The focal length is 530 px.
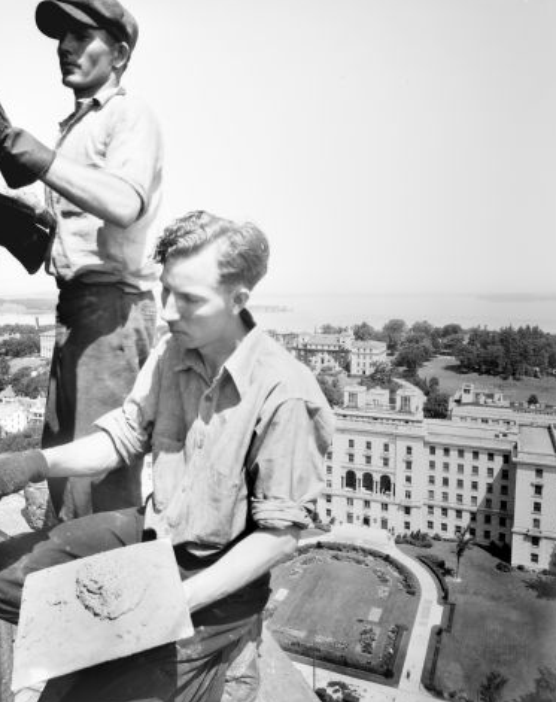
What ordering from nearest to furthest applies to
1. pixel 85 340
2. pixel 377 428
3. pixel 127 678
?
pixel 127 678
pixel 85 340
pixel 377 428

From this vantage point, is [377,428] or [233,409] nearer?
[233,409]

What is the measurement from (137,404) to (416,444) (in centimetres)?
161

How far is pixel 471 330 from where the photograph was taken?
7.64 ft

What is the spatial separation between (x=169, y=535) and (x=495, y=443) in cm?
164

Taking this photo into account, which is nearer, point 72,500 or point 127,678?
point 127,678

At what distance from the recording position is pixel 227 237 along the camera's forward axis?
129cm

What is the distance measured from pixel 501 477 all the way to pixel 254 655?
4.80ft

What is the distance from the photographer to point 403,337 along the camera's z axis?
2492 millimetres

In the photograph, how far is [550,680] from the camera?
91.4 inches

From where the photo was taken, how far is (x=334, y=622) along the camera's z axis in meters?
3.57

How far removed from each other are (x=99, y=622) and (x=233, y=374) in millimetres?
656

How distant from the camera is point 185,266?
1.29 m

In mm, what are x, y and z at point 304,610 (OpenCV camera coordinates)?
(160, 1571, 3226)

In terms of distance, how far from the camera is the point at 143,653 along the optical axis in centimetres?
129

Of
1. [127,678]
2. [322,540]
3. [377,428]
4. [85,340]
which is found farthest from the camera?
[322,540]

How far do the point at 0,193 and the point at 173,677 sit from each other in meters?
1.43

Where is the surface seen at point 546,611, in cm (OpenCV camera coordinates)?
(114, 111, 232)

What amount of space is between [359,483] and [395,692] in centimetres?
223

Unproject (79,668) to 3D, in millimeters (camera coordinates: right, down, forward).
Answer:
(-426, 682, 1116)

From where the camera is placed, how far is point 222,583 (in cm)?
129

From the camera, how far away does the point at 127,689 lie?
1.25 meters

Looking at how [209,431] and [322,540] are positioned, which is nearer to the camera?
[209,431]
